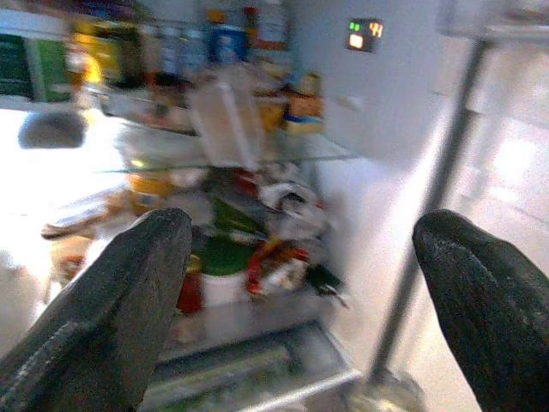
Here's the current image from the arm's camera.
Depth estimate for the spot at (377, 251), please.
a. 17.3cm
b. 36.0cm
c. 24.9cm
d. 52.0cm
d
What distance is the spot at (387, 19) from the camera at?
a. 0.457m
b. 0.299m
a
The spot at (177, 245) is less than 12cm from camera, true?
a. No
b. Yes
b
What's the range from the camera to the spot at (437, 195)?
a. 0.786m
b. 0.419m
b
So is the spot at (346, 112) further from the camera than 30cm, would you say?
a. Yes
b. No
a
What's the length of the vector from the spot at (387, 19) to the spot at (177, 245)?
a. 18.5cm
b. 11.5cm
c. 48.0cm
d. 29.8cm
c
